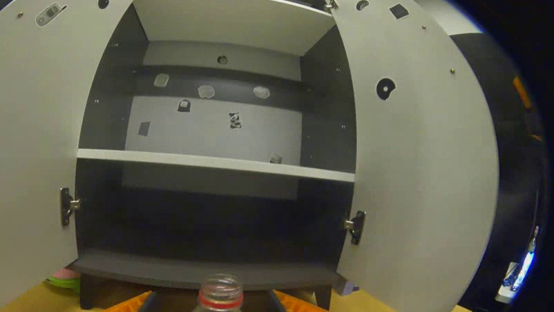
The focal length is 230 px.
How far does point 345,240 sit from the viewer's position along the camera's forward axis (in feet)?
1.166

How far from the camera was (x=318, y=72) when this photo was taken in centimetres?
57.3

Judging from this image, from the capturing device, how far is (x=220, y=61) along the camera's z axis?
0.600 m

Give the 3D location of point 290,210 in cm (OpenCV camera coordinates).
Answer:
(4.1, 16.5, 58.6)

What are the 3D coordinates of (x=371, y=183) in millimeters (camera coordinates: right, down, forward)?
(156, 43, 333)

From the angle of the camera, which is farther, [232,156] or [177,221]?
[232,156]

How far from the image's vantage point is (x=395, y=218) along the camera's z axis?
269 millimetres

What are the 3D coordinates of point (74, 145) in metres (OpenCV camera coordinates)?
(-0.281, -0.032, 0.218)

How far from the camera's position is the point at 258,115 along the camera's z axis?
615 mm

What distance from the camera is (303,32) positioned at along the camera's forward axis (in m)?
0.548

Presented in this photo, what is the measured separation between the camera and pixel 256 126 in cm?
61.4

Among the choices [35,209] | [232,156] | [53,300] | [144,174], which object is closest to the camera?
[35,209]

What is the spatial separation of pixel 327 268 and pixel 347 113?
33.9 cm

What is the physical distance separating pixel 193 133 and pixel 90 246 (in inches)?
15.87

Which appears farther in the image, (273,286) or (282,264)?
(282,264)

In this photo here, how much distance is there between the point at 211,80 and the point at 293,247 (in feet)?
1.764

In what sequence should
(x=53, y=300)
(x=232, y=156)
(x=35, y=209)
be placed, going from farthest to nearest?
1. (x=232, y=156)
2. (x=53, y=300)
3. (x=35, y=209)

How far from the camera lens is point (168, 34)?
1.729 feet

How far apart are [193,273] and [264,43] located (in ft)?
2.327

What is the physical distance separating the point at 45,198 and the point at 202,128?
442 millimetres

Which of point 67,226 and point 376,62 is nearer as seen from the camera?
point 67,226

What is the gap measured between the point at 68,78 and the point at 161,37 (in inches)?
18.52

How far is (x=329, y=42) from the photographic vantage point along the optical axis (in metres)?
0.507
